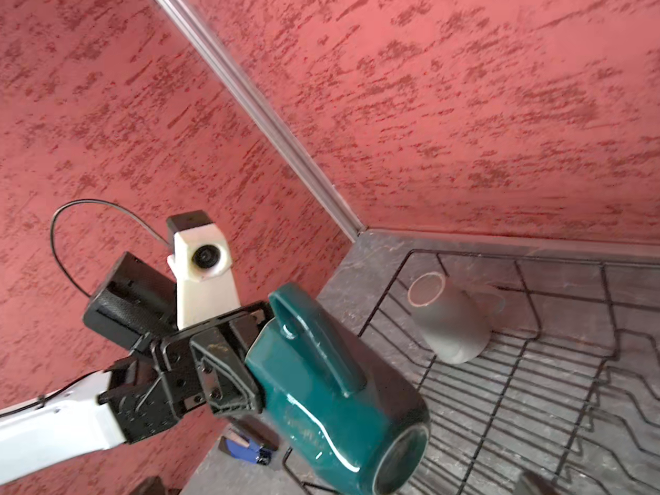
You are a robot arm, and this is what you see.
If you covered the half of the photo that does show the part of the rack @ (653, 383), which half would stay visible, right or left? left
If this photo were cut into a left photo and a right photo, which one, left or right, would the rack @ (653, 383) mostly fit into? right
